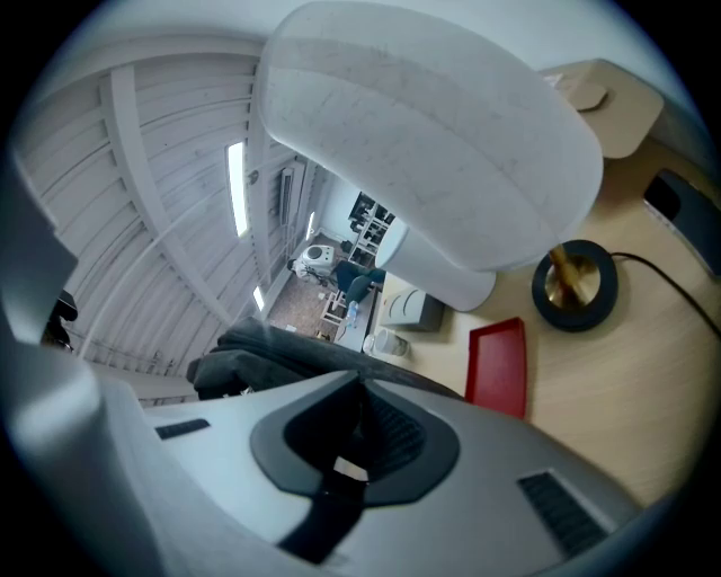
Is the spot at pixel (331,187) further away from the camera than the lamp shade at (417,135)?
yes
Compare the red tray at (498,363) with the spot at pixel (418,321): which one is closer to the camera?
the red tray at (498,363)
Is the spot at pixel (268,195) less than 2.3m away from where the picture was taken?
no
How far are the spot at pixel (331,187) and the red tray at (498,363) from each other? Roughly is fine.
5.24m
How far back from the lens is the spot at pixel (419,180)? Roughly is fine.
0.07m
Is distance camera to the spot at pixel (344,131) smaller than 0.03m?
no
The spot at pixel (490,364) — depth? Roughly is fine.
0.23m
